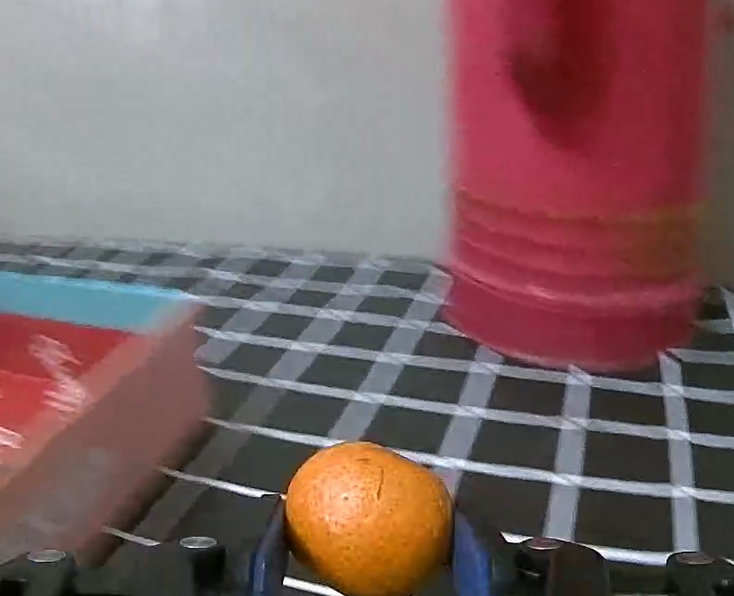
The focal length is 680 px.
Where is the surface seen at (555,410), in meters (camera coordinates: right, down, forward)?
(0.085, 0.050, 0.298)

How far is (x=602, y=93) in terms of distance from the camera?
281mm

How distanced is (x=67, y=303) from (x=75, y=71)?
0.329 meters

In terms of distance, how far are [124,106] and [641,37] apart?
0.423m

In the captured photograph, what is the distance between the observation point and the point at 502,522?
23.3 centimetres

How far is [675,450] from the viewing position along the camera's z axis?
26.4 centimetres

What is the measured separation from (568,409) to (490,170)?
0.389ft

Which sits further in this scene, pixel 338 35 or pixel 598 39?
pixel 338 35

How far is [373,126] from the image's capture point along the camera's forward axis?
0.480 m

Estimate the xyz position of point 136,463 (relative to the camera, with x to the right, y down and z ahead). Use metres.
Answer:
(-0.088, 0.062, 0.247)

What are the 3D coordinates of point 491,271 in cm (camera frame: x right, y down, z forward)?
(6.2, -1.4, 34.4)

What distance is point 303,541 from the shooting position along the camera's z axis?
116 millimetres

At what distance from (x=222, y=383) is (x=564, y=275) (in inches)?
6.84

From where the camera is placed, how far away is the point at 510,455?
26.9 centimetres

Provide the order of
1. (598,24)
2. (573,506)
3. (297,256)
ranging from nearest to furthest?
(573,506)
(598,24)
(297,256)

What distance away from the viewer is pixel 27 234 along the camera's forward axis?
0.625 metres

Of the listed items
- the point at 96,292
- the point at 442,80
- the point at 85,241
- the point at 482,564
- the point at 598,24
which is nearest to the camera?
the point at 482,564

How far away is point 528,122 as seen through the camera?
298 millimetres

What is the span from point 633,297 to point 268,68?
314 mm

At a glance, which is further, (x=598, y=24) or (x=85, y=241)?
(x=85, y=241)

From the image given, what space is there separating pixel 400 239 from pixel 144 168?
0.227m

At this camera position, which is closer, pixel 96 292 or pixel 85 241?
pixel 96 292

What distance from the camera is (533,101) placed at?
0.950 feet
